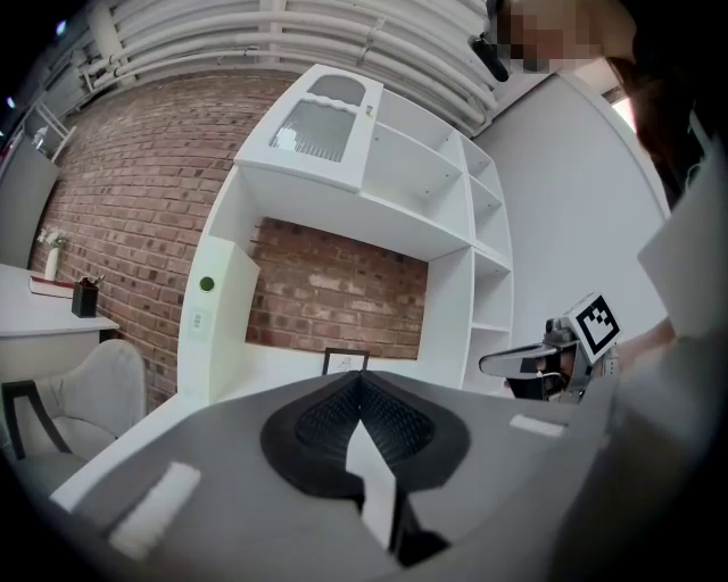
**Question:** The spot at x=220, y=284 and the spot at x=369, y=234: distance?
Options: 45.8 centimeters | 83.1 centimeters | 150.8 centimeters | 25.3 centimeters
**Answer:** 45.8 centimeters

**Question:** As seen in the photo, which lies farther from the camera: the spot at x=312, y=174 or the spot at x=373, y=430?
Options: the spot at x=312, y=174 | the spot at x=373, y=430
**Answer:** the spot at x=312, y=174

**Question:** Find how much deeper the spot at x=369, y=234 is than the spot at x=245, y=168 in this image.
Options: 27.0 centimeters | 56.7 centimeters
**Answer:** 27.0 centimeters

**Question:** Say which is nearer to the lens: the spot at x=220, y=284 or the spot at x=518, y=330.
Options: the spot at x=220, y=284 | the spot at x=518, y=330
**Answer:** the spot at x=220, y=284

**Question:** how far is it the spot at x=518, y=330 to the spot at x=245, y=168
Options: 136.3 centimeters | 96.2 centimeters | 193.2 centimeters | 273.8 centimeters
**Answer:** 136.3 centimeters

**Question:** For the log: distance between the spot at x=312, y=174 and the spot at x=242, y=151?
Options: 6.1 centimeters | 12.4 centimeters | 8.7 centimeters | 17.7 centimeters
**Answer:** 17.7 centimeters

**Question:** Quick sanity check: the spot at x=242, y=151 more than 12 centimeters out from the camera?
Options: Yes | No
**Answer:** Yes

